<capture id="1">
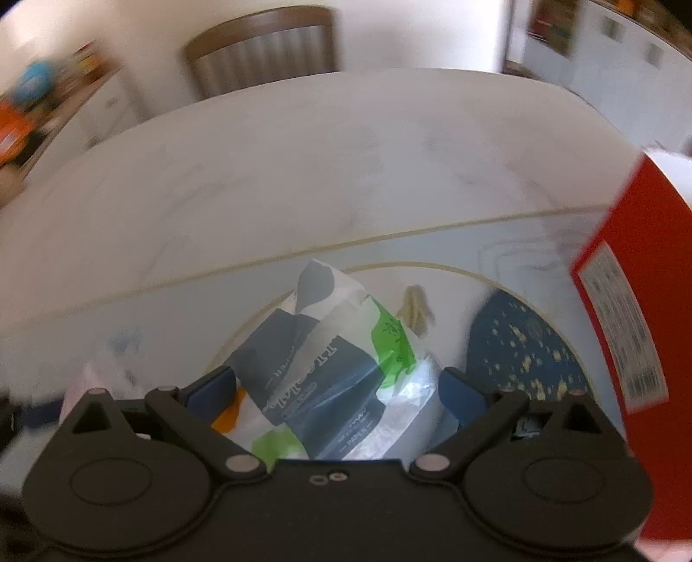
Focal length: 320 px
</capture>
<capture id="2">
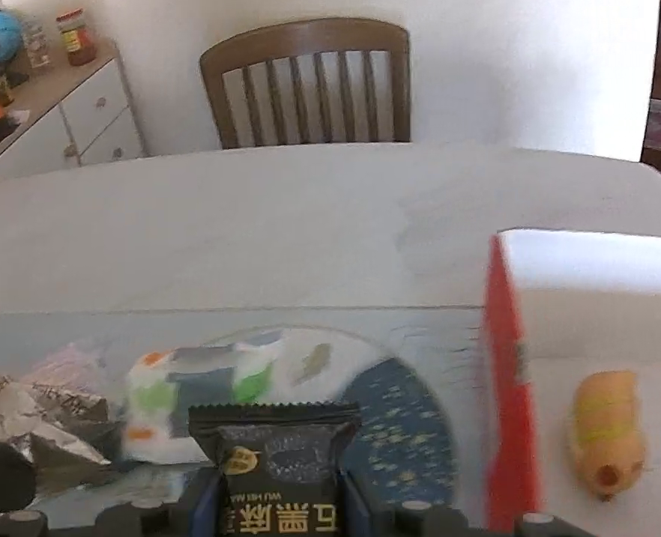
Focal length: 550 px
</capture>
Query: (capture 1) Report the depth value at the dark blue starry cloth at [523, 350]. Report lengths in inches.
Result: 6.2 in or so.
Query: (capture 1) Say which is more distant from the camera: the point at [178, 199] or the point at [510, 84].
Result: The point at [510, 84] lies farther out.
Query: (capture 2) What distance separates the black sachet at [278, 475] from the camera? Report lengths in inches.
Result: Depth: 5.2 in.
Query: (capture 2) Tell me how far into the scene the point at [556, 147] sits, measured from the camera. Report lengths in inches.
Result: The camera is 51.7 in from the point at [556, 147].
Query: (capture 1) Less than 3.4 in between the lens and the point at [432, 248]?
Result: nope
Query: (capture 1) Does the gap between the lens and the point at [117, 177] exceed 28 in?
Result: nope
